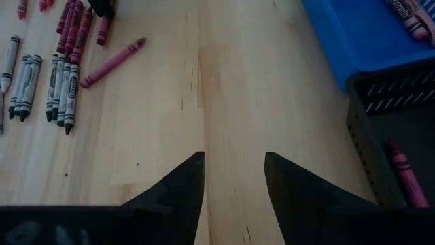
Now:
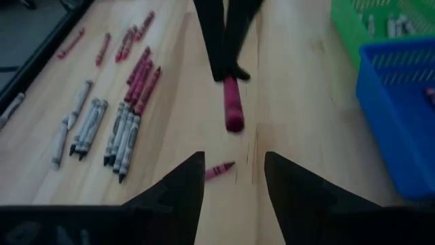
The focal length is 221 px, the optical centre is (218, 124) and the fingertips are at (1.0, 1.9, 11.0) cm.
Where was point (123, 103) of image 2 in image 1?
[56, 54]
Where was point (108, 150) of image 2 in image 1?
[49, 104]
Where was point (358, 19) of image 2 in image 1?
out of view
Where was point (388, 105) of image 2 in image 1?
out of view
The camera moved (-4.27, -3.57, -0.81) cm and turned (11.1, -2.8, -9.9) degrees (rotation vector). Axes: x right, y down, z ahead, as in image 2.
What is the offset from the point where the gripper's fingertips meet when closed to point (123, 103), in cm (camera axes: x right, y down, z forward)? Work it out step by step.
Same point in image 1: (56, 54)
Lens distortion: small
With the camera's turn undone = (56, 54) rotated by (-11.1, 2.8, 9.9) degrees = (89, 77)
Parallax in x = 89 - 123 = -34 px
Pixels from centre = 89 - 218 = -129 px
Depth = (focal length × move right - pixels from centre × move ahead) / parallax = (221 × (-4.27) - (-129) × (-0.81)) / (-34) = (-943.67 - 104.49) / (-34) = -1048.16 / (-34) = 30.8 cm
Right of the camera = (x - centre x) × depth / focal length = (123 - 218) × 30.8 / 221 = -13.2 cm
Down from the camera = (y - centre y) × depth / focal length = (103 - 124) × 30.8 / 221 = -2.9 cm
From the fingertips = (right, down, depth) - fingertips = (-13.2, -2.9, 30.8) - (1.0, 1.9, 11.0) = (-14.2, -4.8, 19.8) cm
Between the fingers? no
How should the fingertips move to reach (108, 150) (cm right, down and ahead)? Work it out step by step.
Same point in image 1: (49, 104)
Lens distortion: small
With the camera's turn undone = (49, 104) rotated by (-11.1, 2.8, 9.9) degrees = (69, 120)
Parallax in x = 69 - 108 = -39 px
Pixels from centre = 69 - 218 = -149 px
Depth = (focal length × move right - pixels from centre × move ahead) / parallax = (221 × (-4.27) - (-149) × (-0.81)) / (-39) = (-943.67 - 120.69) / (-39) = -1064.36 / (-39) = 27.3 cm
Right of the camera ≈ -13.8 cm
Down from the camera ≈ 3.1 cm
From the fingertips = (right, down, depth) - fingertips = (-13.8, 3.1, 27.3) - (1.0, 1.9, 11.0) = (-14.8, 1.2, 16.3) cm
Between the fingers? no
